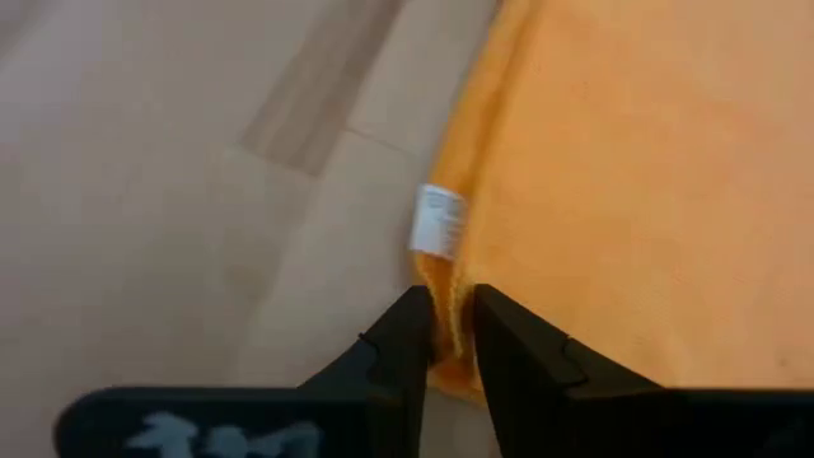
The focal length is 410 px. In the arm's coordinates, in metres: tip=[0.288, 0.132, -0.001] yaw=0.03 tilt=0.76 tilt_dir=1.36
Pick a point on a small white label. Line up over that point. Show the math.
Small white label: at (438, 223)
Spot straight below the gripper: (447, 301)
Offset right in the picture ~ -0.001 m
Offset up in the picture ~ 0.024 m
Picture right, in the arm's axes = (cos(yaw), sin(yaw)) = (cos(0.03), sin(0.03)) = (1.000, 0.030)
Picture up, in the arm's axes = (-sin(yaw), cos(yaw)) = (-0.030, 1.000)
Move = offset right * picture right + offset up * picture up = -0.001 * (1.000, 0.030) + 0.024 * (-0.030, 1.000) = (-0.002, 0.024) m
Target = tip + move = (0.288, 0.132) + (-0.002, 0.024) = (0.286, 0.156) m
Length of the move = sqrt((-0.002)**2 + 0.024**2) = 0.024 m
Already lined up (within 0.02 m)? 0.024 >= 0.02, so no
